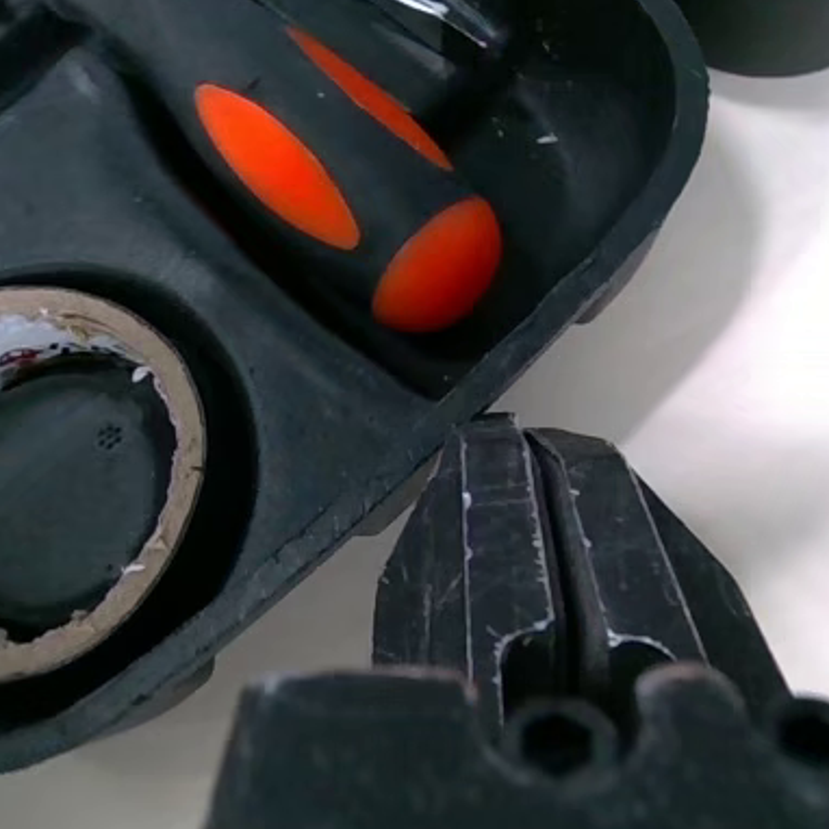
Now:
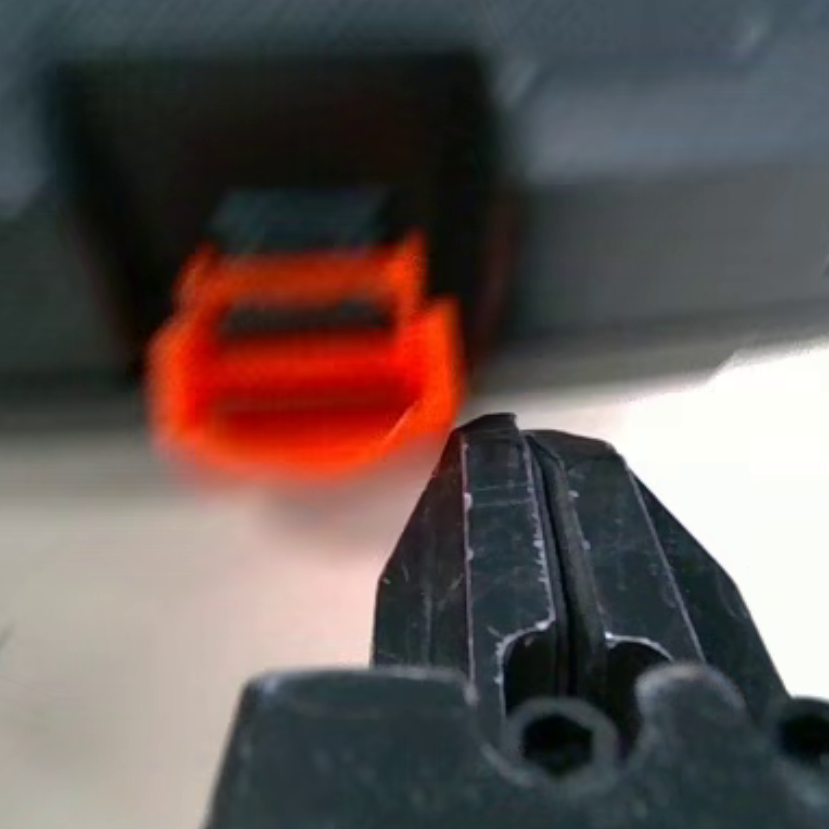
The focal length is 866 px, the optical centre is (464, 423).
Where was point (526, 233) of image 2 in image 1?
moved
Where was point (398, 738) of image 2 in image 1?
on the gripper
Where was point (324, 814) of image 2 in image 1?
on the gripper
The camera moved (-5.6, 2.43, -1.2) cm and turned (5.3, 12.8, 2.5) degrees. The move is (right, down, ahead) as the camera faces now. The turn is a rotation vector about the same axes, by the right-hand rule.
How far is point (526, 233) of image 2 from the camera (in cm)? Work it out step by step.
Match in image 1: it moved, so can't triangulate
Estimated depth ~ 7.5 cm
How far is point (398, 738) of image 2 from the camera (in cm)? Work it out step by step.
Match in image 1: it moves with the camera, so can't triangulate
Estimated depth ~ 4.9 cm
